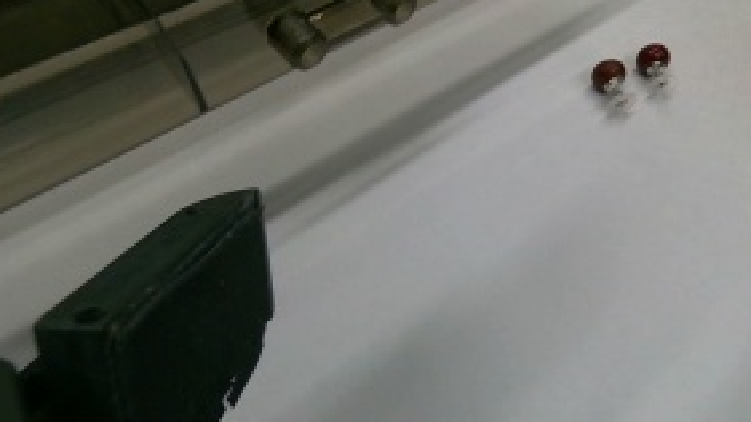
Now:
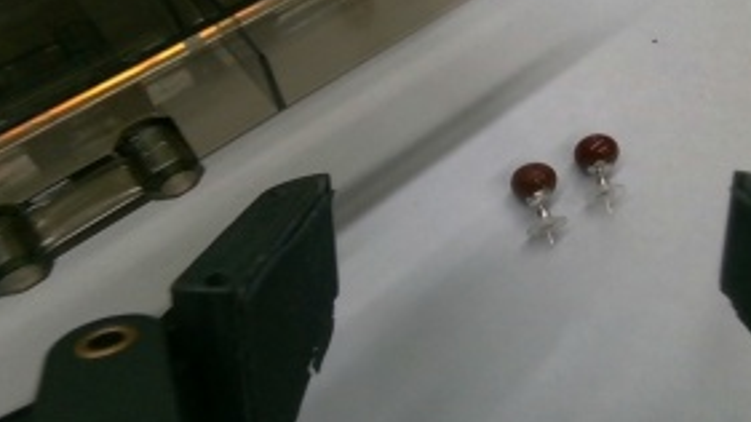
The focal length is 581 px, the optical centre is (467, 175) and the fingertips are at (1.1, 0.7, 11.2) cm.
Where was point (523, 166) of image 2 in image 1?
[602, 62]
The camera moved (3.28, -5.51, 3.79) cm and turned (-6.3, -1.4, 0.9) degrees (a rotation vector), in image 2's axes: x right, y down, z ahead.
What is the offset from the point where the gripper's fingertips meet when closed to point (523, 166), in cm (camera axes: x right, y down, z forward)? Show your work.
Same point in image 1: (602, 62)
Lens distortion: small
With the camera's turn undone = (602, 62) rotated by (6.3, 1.4, -0.9) degrees = (619, -9)
Parallax in y = -9 - 166 = -175 px
Pixels from centre = -9 - 175 = -184 px
Depth = (focal length * move down - pixels from centre * move ahead) / parallax = (581 * (-5.51) - (-184) * 3.79) / (-175) = (-3201.31 - (-697.36)) / (-175) = -2503.95 / (-175) = 14.3 cm
Right of the camera = (x - centre x) * depth / focal length = (523 - 467) * 14.3 / 581 = 1.4 cm
Down from the camera = (y - centre y) * depth / focal length = (166 - 175) * 14.3 / 581 = -0.2 cm
Offset = (right, down, depth) - fingertips = (1.4, -0.2, 14.3) - (1.1, 0.7, 11.2) = (0.3, -0.9, 3.1) cm
Is that point where the fingertips would close? no
